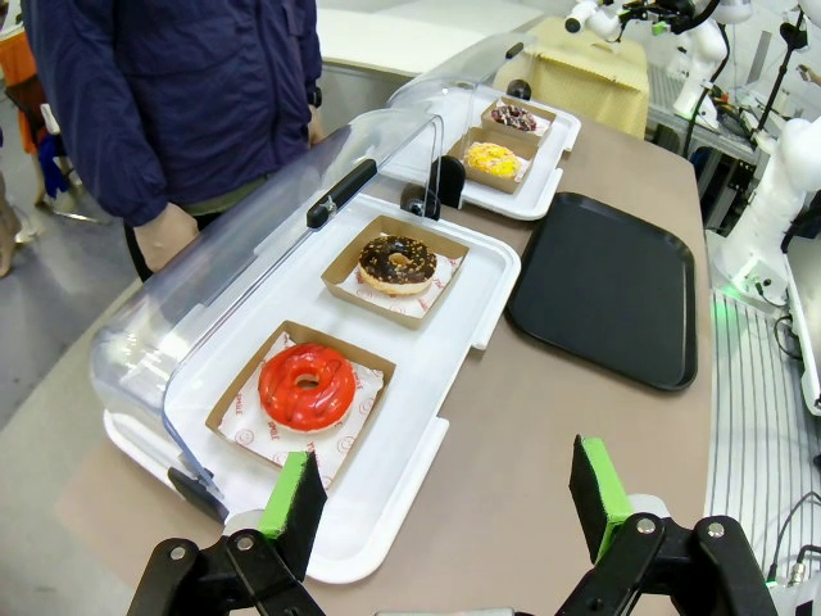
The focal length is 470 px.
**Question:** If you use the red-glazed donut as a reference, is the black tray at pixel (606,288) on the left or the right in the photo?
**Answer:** Right.

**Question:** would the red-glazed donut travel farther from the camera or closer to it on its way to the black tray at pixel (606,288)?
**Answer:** Farther.

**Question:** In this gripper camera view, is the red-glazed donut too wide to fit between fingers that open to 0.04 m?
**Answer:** Yep.

